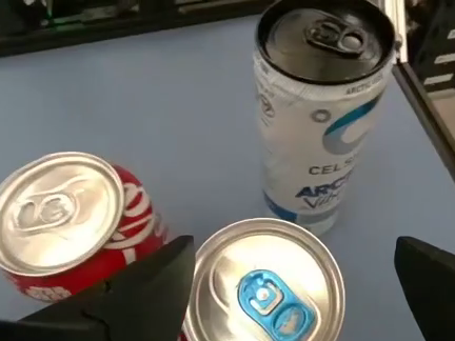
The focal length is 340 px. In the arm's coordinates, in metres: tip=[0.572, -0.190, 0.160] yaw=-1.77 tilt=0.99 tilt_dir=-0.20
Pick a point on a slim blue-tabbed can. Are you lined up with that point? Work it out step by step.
Slim blue-tabbed can: pixel (263, 292)
Where the gripper would land if lowered straight down: (293, 270)
Offset right in the image: about -0.011 m
Offset up in the image: about -0.007 m
Image right, in the arm's axes = (cos(yaw), sin(yaw)) = (cos(-1.77), sin(-1.77)) = (-0.198, -0.980)
Image up, in the arm's axes = (-sin(yaw), cos(yaw)) = (0.980, -0.198)
Move = offset right * image right + offset up * image up = -0.011 * (-0.198, -0.980) + (-0.007) * (0.980, -0.198) = (-0.005, 0.012) m
Target = tip + move = (0.572, -0.190) + (-0.005, 0.012) = (0.567, -0.178) m
Distance to move = sqrt((-0.005)^2 + 0.012^2) = 0.013 m
Lined up (within 0.02 m)? 0.013 < 0.02, so yes
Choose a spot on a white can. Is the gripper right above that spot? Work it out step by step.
White can: pixel (319, 109)
Where the gripper would land if lowered straight down: (293, 270)
Offset right in the image: about 0.013 m
Offset up in the image: about 0.059 m
Image right, in the arm's axes = (cos(yaw), sin(yaw)) = (cos(-1.77), sin(-1.77)) = (-0.198, -0.980)
Image up, in the arm's axes = (-sin(yaw), cos(yaw)) = (0.980, -0.198)
Move = offset right * image right + offset up * image up = 0.013 * (-0.198, -0.980) + 0.059 * (0.980, -0.198) = (0.055, -0.024) m
Target = tip + move = (0.572, -0.190) + (0.055, -0.024) = (0.627, -0.214) m
Distance to move = sqrt(0.055^2 + (-0.024)^2) = 0.060 m
Lined up (within 0.02 m)? 0.060 >= 0.02, so no
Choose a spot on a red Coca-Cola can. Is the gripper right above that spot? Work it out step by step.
Red Coca-Cola can: pixel (62, 225)
Where the gripper would land if lowered straight down: (293, 270)
Offset right in the image: about -0.087 m
Offset up in the image: about 0.018 m
Image right, in the arm's axes = (cos(yaw), sin(yaw)) = (cos(-1.77), sin(-1.77)) = (-0.198, -0.980)
Image up, in the arm's axes = (-sin(yaw), cos(yaw)) = (0.980, -0.198)
Move = offset right * image right + offset up * image up = -0.087 * (-0.198, -0.980) + 0.018 * (0.980, -0.198) = (0.035, 0.082) m
Target = tip + move = (0.572, -0.190) + (0.035, 0.082) = (0.607, -0.108) m
Distance to move = sqrt(0.035^2 + 0.082^2) = 0.089 m
Lined up (within 0.02 m)? 0.089 >= 0.02, so no
